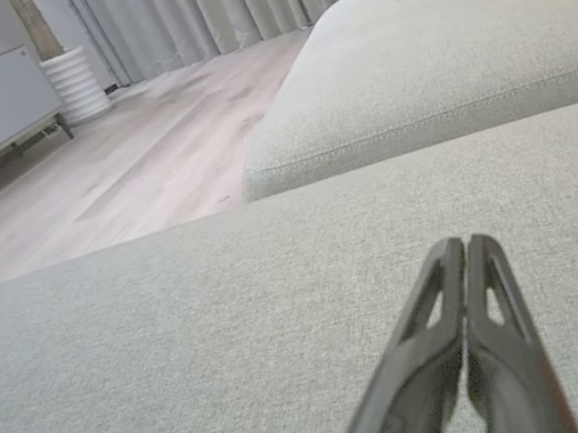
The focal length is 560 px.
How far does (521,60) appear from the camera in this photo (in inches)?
23.25

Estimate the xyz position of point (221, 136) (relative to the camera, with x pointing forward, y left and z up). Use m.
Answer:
(2.169, 0.227, 0.288)

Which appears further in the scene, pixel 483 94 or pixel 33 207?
pixel 33 207

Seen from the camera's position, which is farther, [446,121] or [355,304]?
[446,121]

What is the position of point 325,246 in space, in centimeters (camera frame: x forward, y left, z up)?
(33.7, -2.1, -1.8)

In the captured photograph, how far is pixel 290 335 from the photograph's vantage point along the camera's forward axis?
278 millimetres

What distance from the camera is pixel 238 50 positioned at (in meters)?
3.85

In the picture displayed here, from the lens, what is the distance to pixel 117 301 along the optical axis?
0.40m

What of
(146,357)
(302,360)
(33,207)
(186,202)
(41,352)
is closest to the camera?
(302,360)

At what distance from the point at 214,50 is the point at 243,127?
192.5 centimetres

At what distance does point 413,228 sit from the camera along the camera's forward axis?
1.027ft

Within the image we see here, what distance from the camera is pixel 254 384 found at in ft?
0.85

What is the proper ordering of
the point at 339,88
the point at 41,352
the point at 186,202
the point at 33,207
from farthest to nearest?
1. the point at 33,207
2. the point at 186,202
3. the point at 339,88
4. the point at 41,352

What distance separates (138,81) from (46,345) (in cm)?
393.6

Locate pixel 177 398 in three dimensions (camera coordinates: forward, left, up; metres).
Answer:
(0.279, 0.048, -0.082)

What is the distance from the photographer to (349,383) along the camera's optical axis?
0.766 ft

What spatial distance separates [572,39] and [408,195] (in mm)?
386

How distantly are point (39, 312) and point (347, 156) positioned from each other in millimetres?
321

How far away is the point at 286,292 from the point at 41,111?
2.98 meters

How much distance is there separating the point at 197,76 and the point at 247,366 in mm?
3322

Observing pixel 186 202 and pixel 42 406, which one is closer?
pixel 42 406

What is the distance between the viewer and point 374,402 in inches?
2.80

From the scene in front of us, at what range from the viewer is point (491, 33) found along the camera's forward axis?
663 millimetres
